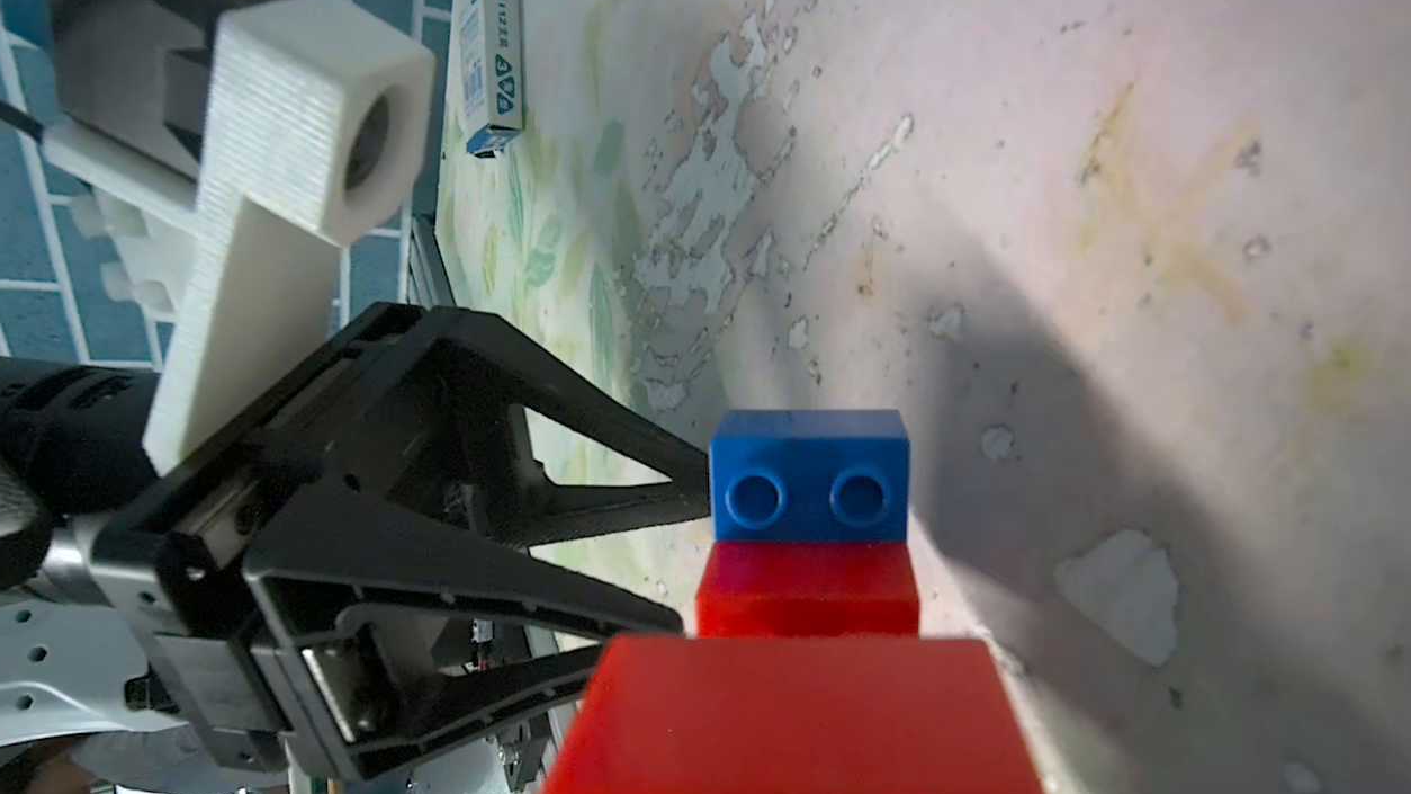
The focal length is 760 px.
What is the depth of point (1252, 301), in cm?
9.6
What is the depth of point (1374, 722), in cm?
8.8
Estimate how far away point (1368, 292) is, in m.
0.086
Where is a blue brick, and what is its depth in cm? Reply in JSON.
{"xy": [837, 474], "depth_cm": 11.4}
